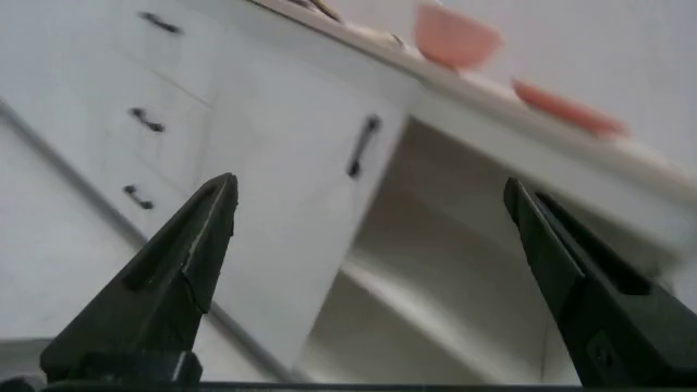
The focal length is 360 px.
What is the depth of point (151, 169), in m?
0.874
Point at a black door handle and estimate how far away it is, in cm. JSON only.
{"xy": [156, 126], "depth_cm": 82.2}
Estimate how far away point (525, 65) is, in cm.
91.2
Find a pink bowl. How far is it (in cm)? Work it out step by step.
Location: (459, 41)
Edge pixels: (417, 25), (490, 56)
Size in the image = sqrt((490 - 417)^2 + (56 - 25)^2) = 79 px
Physical size ≈ 12.1 cm
Depth = focal length * physical size / size in the image = 360 * 12.1 / 79 = 55.1 cm
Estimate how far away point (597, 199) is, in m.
0.417
